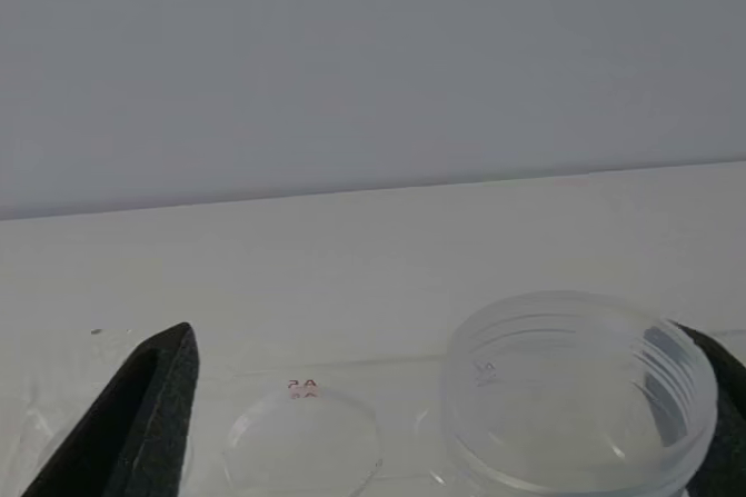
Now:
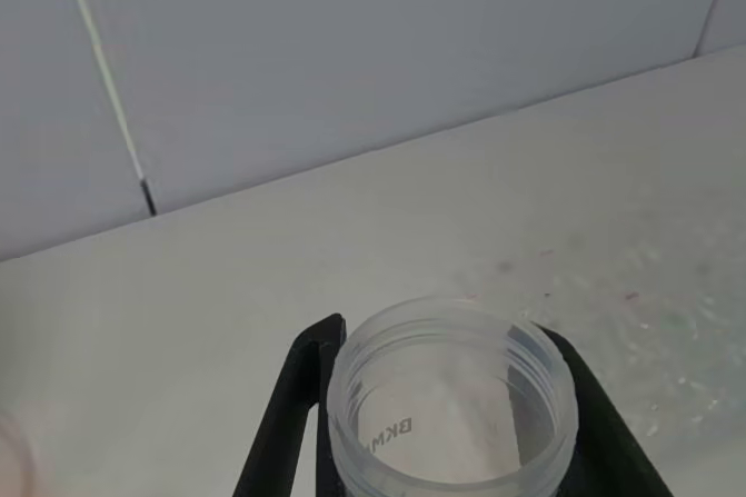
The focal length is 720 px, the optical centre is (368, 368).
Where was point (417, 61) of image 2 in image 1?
[336, 75]
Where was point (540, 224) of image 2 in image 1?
[445, 348]
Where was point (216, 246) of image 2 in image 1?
out of view
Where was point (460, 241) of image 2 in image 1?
[306, 346]
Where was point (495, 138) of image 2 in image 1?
[455, 211]
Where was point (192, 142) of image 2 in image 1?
out of view
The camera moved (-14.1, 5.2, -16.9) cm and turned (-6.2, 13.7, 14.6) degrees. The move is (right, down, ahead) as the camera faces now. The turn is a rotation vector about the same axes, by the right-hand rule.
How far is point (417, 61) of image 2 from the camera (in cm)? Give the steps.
Match in image 1: (336, 75)
Lens distortion: small
Corrected for the turn = (336, 75) rotated by (6.2, -13.7, -14.6) degrees = (60, 4)
Shift in x = 60 - 417 = -357 px
Pixels from centre = 60 - 368 = -308 px
Depth = (focal length · move right - pixels from centre · move ahead) / shift = (720 · (-14.1) - (-308) · (-16.9)) / (-357) = (-10152 - 5205.2) / (-357) = -15357.2 / (-357) = 43.0 cm
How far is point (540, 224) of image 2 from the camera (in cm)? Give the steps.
Match in image 1: (445, 348)
Lens distortion: small
Corrected for the turn = (445, 348) rotated by (6.2, -13.7, -14.6) degrees = (256, 273)
Shift in x = 256 - 540 = -284 px
Pixels from centre = 256 - 368 = -112 px
Depth = (focal length · move right - pixels from centre · move ahead) / shift = (720 · (-14.1) - (-112) · (-16.9)) / (-284) = (-10152 - 1892.8) / (-284) = -12044.8 / (-284) = 42.4 cm
